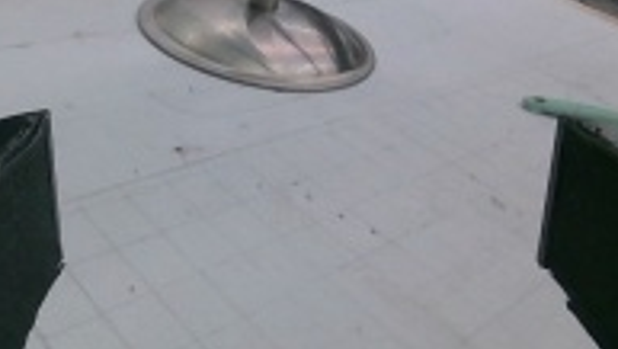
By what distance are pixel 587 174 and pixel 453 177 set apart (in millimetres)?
240

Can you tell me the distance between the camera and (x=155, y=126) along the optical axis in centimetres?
30.7

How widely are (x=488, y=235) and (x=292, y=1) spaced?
0.224 m

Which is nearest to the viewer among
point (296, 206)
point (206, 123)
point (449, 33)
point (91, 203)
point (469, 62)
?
point (91, 203)

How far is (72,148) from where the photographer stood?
0.277 meters

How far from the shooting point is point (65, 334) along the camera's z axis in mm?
199

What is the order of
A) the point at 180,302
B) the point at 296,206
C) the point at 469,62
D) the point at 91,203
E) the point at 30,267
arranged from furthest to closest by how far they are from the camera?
1. the point at 469,62
2. the point at 296,206
3. the point at 91,203
4. the point at 180,302
5. the point at 30,267

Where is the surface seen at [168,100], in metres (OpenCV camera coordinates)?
(-0.069, -0.036, 0.331)

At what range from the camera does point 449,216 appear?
1.005ft

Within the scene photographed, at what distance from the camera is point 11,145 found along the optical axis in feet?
0.265

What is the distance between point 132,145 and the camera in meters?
0.289

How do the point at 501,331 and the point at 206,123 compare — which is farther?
the point at 206,123

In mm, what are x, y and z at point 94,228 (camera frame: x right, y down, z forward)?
(-76, 19, 240)

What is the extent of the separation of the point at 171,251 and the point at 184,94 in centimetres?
11.9

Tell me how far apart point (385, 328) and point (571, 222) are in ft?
0.474

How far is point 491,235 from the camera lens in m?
0.303

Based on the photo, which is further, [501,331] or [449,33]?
[449,33]

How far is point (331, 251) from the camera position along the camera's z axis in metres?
0.265

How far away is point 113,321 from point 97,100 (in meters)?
0.138

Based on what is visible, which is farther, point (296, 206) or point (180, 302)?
point (296, 206)

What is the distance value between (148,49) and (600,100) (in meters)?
0.294

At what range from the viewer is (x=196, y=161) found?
11.52 inches

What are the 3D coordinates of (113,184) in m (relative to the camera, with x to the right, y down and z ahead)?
(-0.076, 0.004, 0.265)
